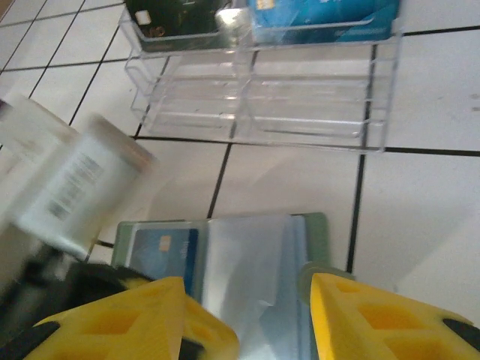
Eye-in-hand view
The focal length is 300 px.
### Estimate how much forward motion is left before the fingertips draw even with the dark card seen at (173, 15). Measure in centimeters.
It's 17.5 centimeters.

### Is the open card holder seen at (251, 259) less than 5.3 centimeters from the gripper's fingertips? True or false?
false

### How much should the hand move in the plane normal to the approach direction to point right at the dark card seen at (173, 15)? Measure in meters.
You'd move 0.050 meters to the left and 0.086 meters up.

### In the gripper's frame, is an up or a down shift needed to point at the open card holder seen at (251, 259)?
Move down.

